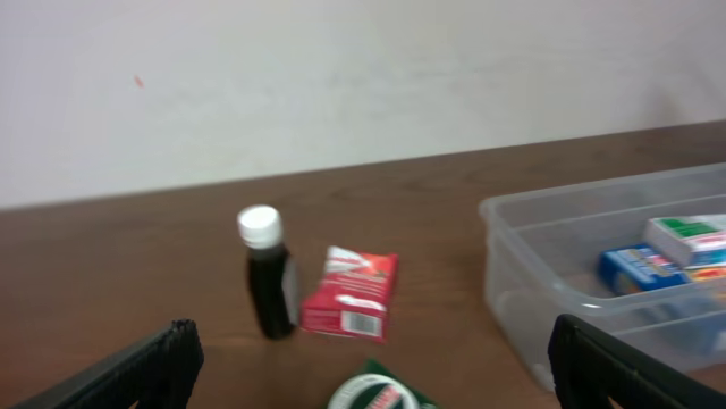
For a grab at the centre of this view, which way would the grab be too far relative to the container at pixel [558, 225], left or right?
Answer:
Left.
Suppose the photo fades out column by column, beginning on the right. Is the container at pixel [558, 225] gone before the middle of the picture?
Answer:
Yes.
